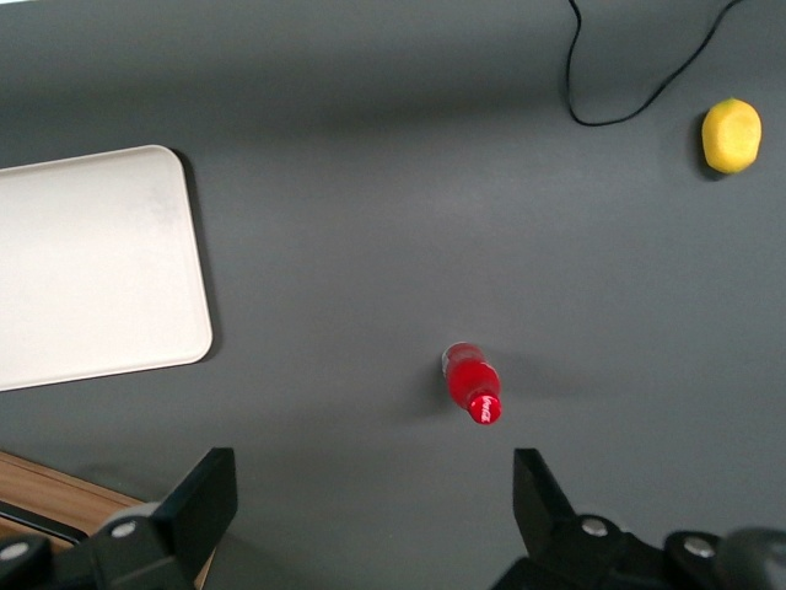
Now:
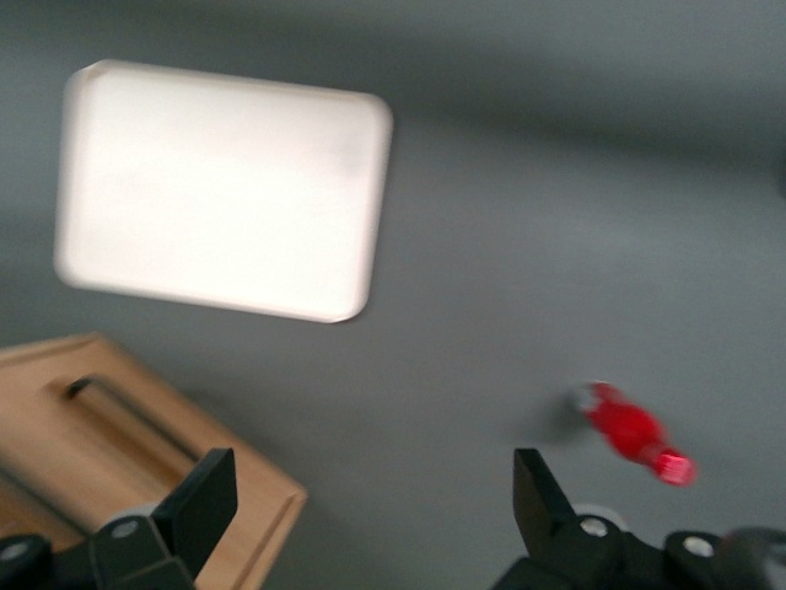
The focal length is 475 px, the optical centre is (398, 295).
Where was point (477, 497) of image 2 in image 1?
[379, 486]
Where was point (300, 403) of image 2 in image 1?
[187, 448]
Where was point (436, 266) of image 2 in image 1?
[269, 282]
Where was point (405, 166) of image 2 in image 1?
[212, 199]
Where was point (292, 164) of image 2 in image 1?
[109, 229]
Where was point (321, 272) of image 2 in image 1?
[167, 320]
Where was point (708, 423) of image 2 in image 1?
[569, 350]
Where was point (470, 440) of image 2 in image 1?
[355, 434]
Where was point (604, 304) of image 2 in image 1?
[435, 268]
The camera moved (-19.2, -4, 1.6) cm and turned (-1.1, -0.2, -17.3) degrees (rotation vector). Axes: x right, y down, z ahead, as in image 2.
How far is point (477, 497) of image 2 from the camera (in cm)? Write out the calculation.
Match in image 1: (379, 486)
Lens distortion: small
Without the rotation = (379, 486) rotated by (1.1, 0.2, 17.3) degrees = (327, 462)
Shift in x = 327 - 477 = -150 px
Pixels from centre = 327 - 398 = -71 px
Depth = (focal length * move right - pixels from centre * move ahead) / shift = (475 * (-19.2) - (-71) * 1.6) / (-150) = (-9120 - (-113.6)) / (-150) = -9006.4 / (-150) = 60.0 cm
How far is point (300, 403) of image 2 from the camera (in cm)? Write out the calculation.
Match in image 1: (187, 448)
Lens distortion: small
Without the rotation = (187, 448) rotated by (1.1, 0.2, 17.3) degrees = (156, 369)
Shift in x = 156 - 300 = -144 px
Pixels from centre = 156 - 398 = -242 px
Depth = (focal length * move right - pixels from centre * move ahead) / shift = (475 * (-19.2) - (-242) * 1.6) / (-144) = (-9120 - (-387.2)) / (-144) = -8732.8 / (-144) = 60.6 cm
